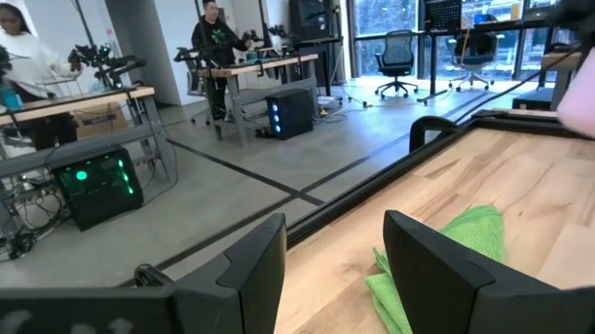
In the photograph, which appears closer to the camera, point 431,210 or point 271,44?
point 431,210

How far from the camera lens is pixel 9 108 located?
2.233 m

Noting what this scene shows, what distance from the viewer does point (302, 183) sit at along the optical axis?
2456 millimetres

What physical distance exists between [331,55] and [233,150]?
2297 mm

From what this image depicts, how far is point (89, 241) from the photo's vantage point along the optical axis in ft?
6.792

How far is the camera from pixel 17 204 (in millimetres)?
2295

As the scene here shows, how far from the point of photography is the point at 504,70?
432.1 centimetres

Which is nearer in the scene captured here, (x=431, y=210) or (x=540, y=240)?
(x=540, y=240)

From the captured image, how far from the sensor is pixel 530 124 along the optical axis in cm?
66.1

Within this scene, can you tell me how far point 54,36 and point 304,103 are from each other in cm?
331.3

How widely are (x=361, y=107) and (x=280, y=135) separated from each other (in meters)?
1.544

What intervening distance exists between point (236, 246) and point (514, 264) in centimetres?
35.5

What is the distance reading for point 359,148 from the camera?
118.06 inches

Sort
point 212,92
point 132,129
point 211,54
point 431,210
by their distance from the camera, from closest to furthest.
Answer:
point 431,210 → point 132,129 → point 211,54 → point 212,92

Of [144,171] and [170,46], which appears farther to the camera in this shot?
[170,46]

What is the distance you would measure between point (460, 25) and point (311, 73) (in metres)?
1.948

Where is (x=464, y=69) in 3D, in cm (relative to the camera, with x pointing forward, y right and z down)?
(435.8, 234.8, -136.5)

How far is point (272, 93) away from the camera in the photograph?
3347 mm

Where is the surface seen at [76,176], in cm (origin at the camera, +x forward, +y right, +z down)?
(219.5, -153.1, 6.8)

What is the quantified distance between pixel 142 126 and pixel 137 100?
9.20 inches

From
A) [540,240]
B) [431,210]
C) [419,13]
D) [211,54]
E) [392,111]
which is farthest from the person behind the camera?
[419,13]

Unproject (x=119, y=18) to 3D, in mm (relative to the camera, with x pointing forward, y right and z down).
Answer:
(5089, -2855, -2388)

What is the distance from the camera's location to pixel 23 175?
222.2 cm
